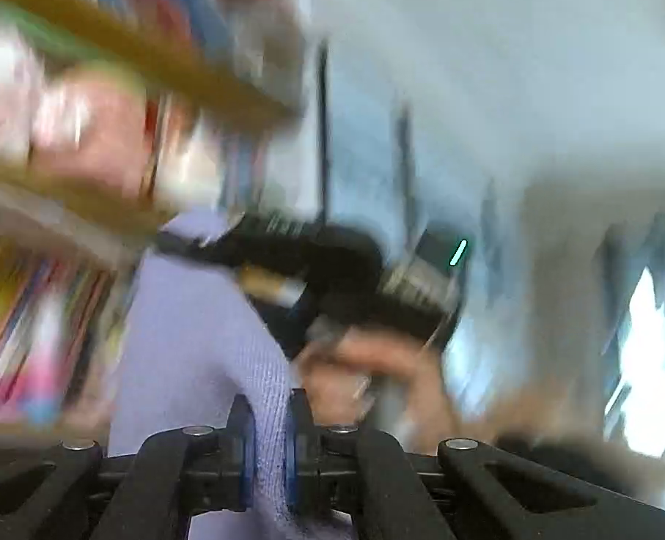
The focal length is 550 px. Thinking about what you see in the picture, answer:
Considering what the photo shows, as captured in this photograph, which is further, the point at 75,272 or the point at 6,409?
the point at 75,272

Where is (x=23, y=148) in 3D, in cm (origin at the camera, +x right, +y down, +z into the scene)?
(-36.1, -14.5, 56.0)

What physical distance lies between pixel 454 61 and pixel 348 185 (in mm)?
1054

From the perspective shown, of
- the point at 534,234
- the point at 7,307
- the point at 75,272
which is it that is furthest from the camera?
the point at 534,234

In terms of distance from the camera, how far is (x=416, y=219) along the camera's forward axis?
6.735ft

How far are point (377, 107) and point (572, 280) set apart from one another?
1.871 metres

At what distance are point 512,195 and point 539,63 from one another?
101.1cm

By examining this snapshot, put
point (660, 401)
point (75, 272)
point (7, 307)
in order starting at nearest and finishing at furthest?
point (7, 307), point (75, 272), point (660, 401)

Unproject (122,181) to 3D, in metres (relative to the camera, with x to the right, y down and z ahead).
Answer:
(-0.267, -0.114, 0.658)

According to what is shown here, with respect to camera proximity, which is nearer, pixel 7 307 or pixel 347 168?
pixel 7 307

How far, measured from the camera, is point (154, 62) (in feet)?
2.554

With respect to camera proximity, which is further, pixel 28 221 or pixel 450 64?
pixel 450 64

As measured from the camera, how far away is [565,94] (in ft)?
8.158

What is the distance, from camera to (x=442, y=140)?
8.063 feet

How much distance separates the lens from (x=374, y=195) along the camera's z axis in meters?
1.809

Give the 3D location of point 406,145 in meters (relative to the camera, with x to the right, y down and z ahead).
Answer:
(0.296, -0.488, 2.111)

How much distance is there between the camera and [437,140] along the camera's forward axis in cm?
239.1

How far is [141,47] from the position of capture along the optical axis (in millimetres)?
743

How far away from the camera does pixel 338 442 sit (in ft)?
0.340

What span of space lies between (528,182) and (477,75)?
40.81 inches

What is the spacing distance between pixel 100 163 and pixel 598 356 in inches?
122.19

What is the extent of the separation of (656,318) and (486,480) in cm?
339.7

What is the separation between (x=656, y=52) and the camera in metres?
2.027
